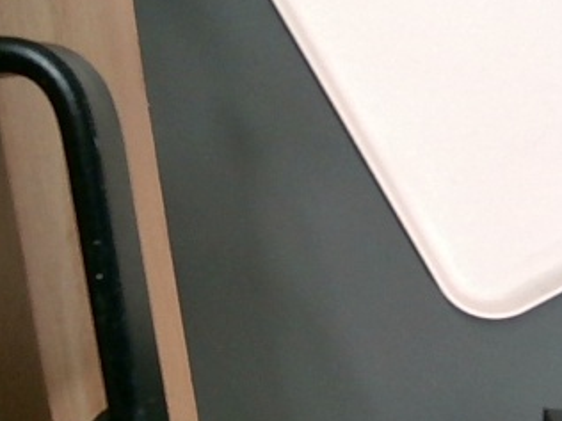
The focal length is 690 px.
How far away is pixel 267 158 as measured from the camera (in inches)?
16.06

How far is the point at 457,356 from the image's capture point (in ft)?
1.318

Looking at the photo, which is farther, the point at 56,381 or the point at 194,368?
the point at 194,368

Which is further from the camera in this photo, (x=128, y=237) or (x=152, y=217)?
(x=152, y=217)

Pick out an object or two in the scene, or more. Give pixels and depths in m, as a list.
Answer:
- handle (104, 256): 0.130 m

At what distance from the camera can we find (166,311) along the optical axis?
28.0 centimetres

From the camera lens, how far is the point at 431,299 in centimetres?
40.0

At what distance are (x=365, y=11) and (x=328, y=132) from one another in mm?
72

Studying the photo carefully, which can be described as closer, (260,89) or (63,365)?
(63,365)

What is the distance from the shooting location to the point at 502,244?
15.10 inches

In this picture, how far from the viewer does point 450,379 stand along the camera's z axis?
15.95 inches

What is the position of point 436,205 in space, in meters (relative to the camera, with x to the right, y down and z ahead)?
(0.090, -0.003, 0.388)

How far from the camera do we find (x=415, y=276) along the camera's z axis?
39.9 cm

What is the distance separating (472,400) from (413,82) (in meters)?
0.193

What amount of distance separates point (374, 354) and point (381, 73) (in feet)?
0.549

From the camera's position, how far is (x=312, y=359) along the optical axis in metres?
0.423

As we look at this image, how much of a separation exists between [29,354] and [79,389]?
26 millimetres

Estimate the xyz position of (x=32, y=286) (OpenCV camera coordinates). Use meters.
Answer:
(-0.059, 0.018, 0.176)
